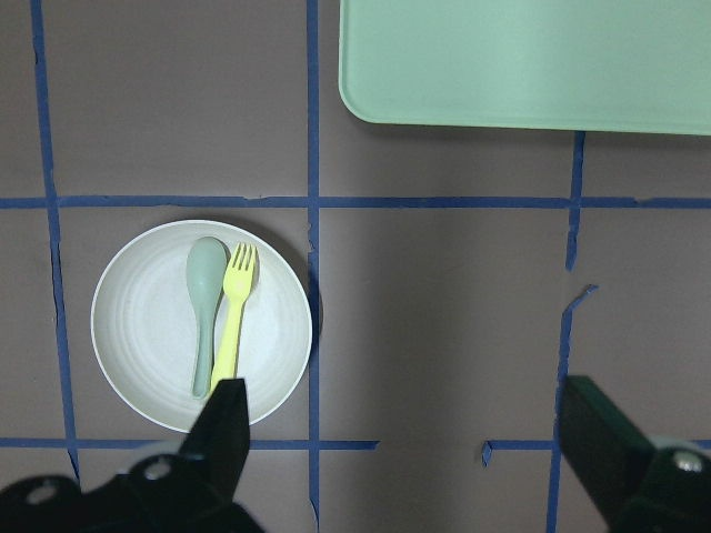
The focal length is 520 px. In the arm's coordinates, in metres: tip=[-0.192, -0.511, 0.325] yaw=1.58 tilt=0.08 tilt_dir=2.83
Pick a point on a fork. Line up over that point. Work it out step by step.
Fork: at (232, 322)
Spot straight below the gripper: (376, 261)
Gap right in the picture ≈ -0.132 m
Gap up in the picture ≈ -0.052 m
Picture right, in the arm's axes = (cos(yaw), sin(yaw)) = (cos(1.58), sin(1.58)) = (-0.009, 1.000)
Picture up, in the arm's axes = (-sin(yaw), cos(yaw)) = (-1.000, -0.009)
Move = gap right × picture right + gap up × picture up = -0.132 × (-0.009, 1.000) + (-0.052) × (-1.000, -0.009) = (0.053, -0.132) m
Goal = tip + move = (-0.192, -0.511) + (0.053, -0.132) = (-0.139, -0.643) m
Length of the move = √(0.053² + (-0.132)²) = 0.142 m
Already lined up (within 0.02 m)? 0.142 ≥ 0.02, so no
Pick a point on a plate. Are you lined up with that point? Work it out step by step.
Plate: at (143, 322)
Spot straight below the gripper: (376, 261)
Gap right in the picture ≈ -0.220 m
Gap up in the picture ≈ -0.054 m
Picture right, in the arm's axes = (cos(yaw), sin(yaw)) = (cos(1.58), sin(1.58)) = (-0.009, 1.000)
Picture up, in the arm's axes = (-sin(yaw), cos(yaw)) = (-1.000, -0.009)
Move = gap right × picture right + gap up × picture up = -0.220 × (-0.009, 1.000) + (-0.054) × (-1.000, -0.009) = (0.056, -0.220) m
Goal = tip + move = (-0.192, -0.511) + (0.056, -0.220) = (-0.136, -0.731) m
Length of the move = √(0.056² + (-0.220)²) = 0.227 m
Lined up (within 0.02 m)? 0.227 ≥ 0.02, so no
